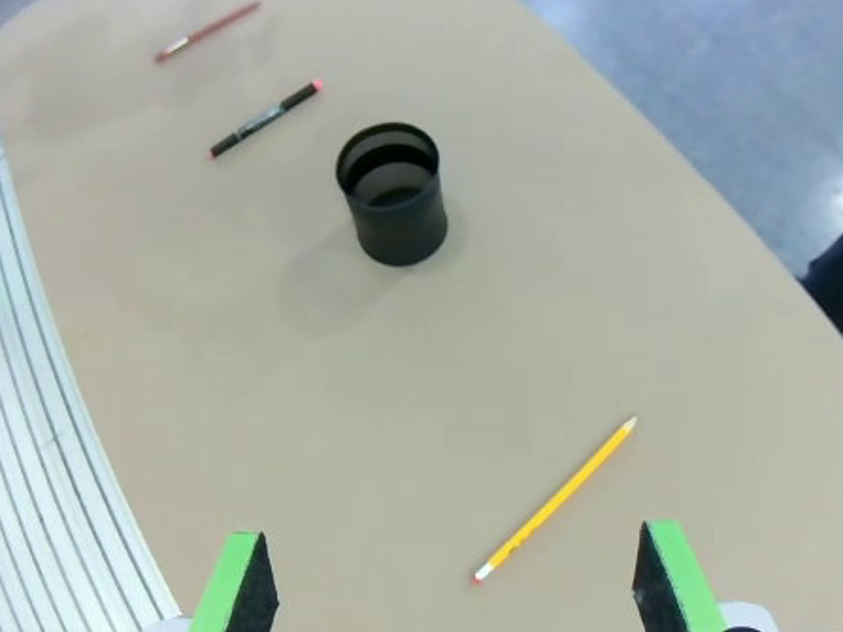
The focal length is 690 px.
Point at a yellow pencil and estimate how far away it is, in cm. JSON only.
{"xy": [621, 434], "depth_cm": 52.7}
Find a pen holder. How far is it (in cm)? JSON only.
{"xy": [387, 170], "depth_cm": 58.1}
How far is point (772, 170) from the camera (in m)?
1.68
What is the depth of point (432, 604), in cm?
49.9
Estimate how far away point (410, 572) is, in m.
0.51
